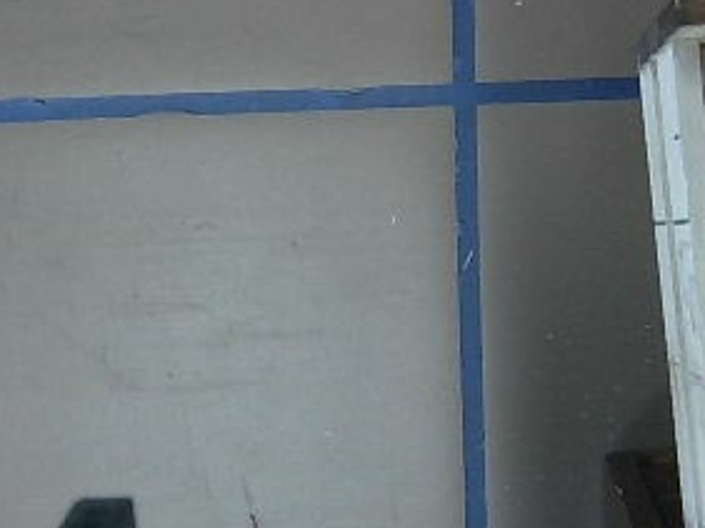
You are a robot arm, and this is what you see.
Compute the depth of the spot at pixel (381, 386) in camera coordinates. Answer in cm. 52.9 centimetres
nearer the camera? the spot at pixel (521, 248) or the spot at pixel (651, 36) The spot at pixel (651, 36)
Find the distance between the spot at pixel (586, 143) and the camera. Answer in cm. 50.6 centimetres
